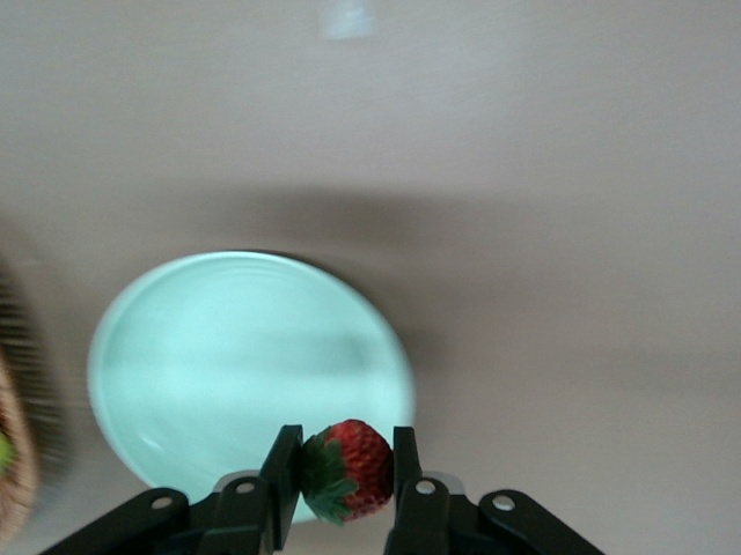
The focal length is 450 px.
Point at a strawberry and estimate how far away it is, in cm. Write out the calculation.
Pixel: (349, 459)
Edge pixels: (331, 425), (362, 516)
Size in the image = √((362 - 331)² + (516 - 425)²) = 96 px
True size ≈ 2.9 cm
Distance = focal length × true size / size in the image = 450 × 2.9 / 96 = 13.6 cm
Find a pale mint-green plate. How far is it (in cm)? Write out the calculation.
Pixel: (225, 347)
Edge pixels: (93, 408), (384, 320)
Size in the image = √((384 - 93)² + (408 - 320)²) = 304 px
True size ≈ 19.4 cm
Distance = focal length × true size / size in the image = 450 × 19.4 / 304 = 28.7 cm
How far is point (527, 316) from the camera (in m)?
0.292
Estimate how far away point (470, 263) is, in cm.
28.1
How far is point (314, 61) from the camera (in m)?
0.246
